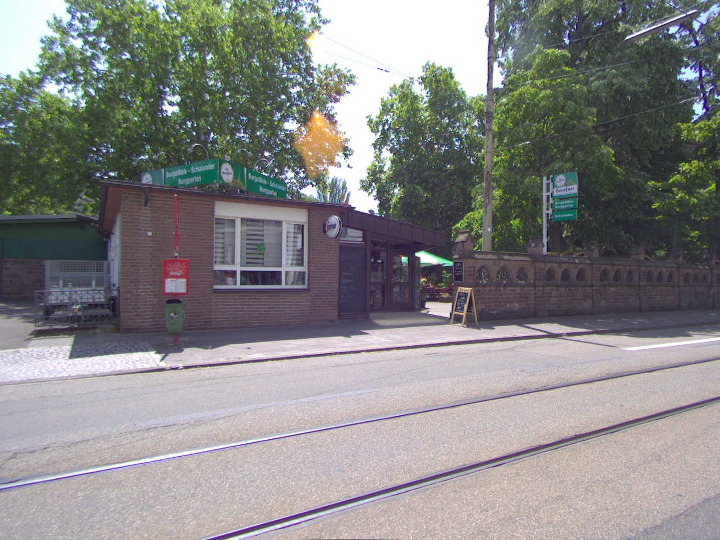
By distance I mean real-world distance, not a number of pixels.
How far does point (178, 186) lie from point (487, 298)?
10.2 m

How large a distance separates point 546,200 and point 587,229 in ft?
56.9

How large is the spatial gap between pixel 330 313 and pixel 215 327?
3.44 m

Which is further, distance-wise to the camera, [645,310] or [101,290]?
[645,310]

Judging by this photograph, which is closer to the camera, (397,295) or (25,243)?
(397,295)

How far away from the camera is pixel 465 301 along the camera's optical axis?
13724 millimetres

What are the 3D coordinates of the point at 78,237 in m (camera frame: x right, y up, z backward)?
(-13.90, 1.54, -21.60)

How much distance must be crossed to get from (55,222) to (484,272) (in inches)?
789

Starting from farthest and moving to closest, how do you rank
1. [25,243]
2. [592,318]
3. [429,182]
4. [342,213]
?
[429,182] → [25,243] → [592,318] → [342,213]

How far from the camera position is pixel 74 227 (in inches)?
849

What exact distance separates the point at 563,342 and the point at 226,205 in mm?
9056

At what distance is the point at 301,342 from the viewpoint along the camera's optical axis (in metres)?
9.47

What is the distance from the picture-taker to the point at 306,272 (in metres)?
12.8

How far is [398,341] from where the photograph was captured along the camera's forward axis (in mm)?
9886

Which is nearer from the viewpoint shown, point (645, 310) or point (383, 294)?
point (383, 294)

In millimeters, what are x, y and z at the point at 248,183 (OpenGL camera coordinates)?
(-3142, 2320, -12402)

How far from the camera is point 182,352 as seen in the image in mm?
8314

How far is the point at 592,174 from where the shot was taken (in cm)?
1721

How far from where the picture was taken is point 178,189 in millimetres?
10644

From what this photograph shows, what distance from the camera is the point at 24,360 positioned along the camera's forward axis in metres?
7.60

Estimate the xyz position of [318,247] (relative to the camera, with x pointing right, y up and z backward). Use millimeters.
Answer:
(-1227, 635, -12912)

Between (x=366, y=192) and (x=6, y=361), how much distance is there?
1704 inches

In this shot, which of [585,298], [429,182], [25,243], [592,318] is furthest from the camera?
[429,182]
